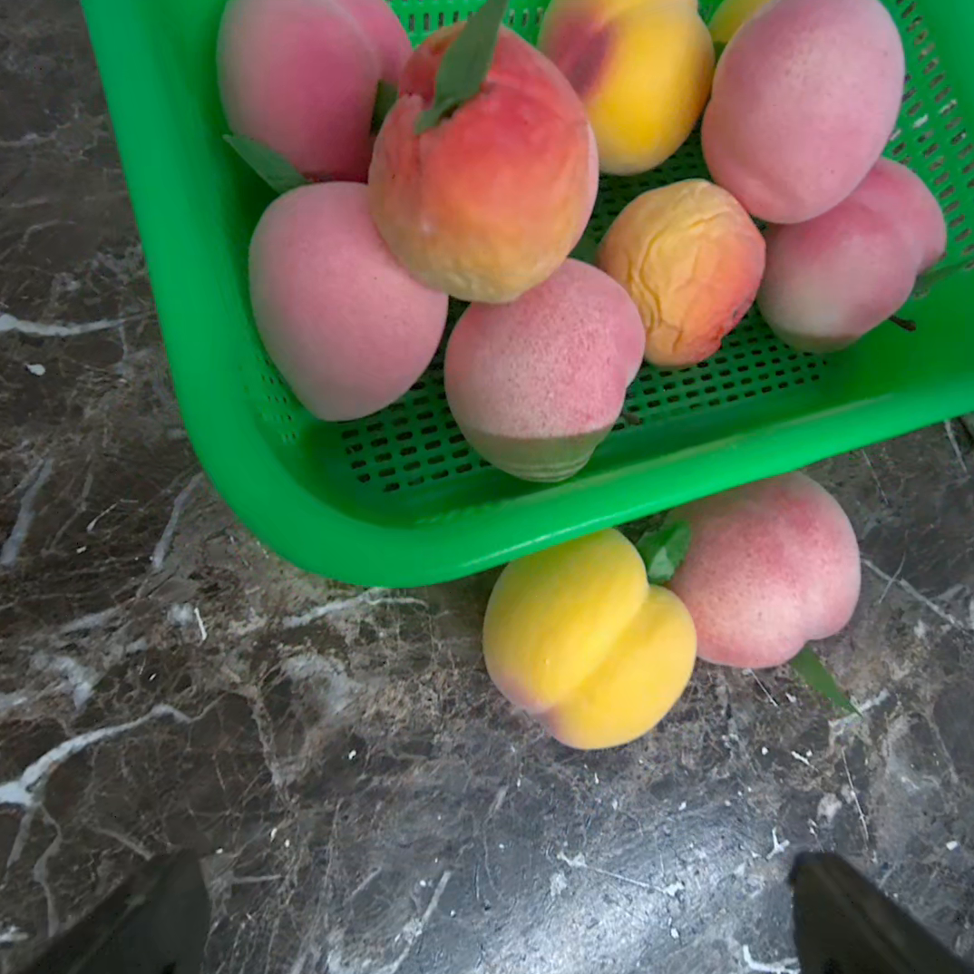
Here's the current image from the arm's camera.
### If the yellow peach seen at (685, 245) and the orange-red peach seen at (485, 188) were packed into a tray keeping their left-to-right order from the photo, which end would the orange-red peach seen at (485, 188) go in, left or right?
Left.

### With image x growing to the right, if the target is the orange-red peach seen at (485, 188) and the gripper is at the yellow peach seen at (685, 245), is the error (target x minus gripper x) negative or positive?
Negative.

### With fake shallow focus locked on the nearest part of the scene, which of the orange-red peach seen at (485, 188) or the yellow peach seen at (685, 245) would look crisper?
The orange-red peach.

